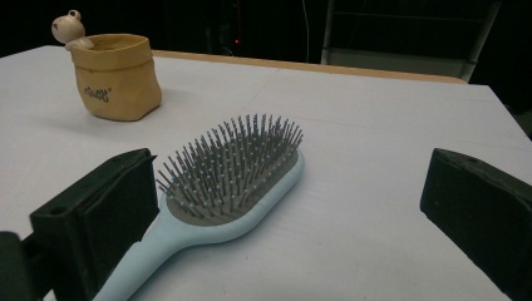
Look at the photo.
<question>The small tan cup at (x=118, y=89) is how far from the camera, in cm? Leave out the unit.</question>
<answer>27.4</answer>
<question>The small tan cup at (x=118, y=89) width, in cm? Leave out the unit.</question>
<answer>8.0</answer>
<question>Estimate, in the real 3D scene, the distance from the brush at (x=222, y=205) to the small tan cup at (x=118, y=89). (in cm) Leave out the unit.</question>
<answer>19.1</answer>
